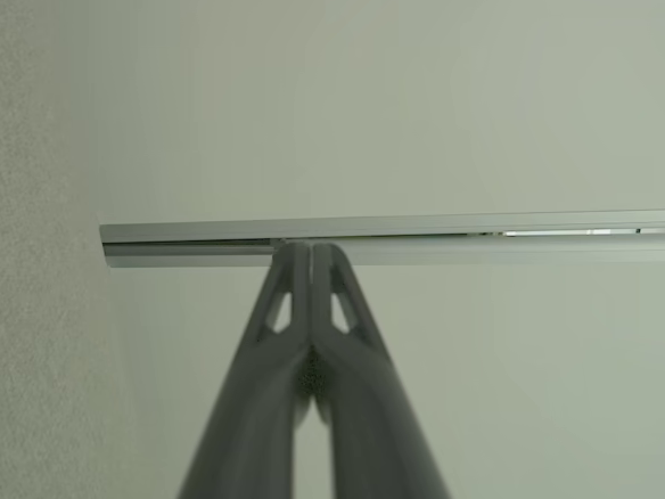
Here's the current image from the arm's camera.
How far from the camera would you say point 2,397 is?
Close to 0.27 m.

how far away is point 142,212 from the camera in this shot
Approximately 0.73 m.

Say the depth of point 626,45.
The camera is 0.65 m from point 626,45.

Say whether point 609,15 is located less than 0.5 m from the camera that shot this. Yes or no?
no

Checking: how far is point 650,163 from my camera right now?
0.72 m, roughly.

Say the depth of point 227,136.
I'd say 0.68 m.

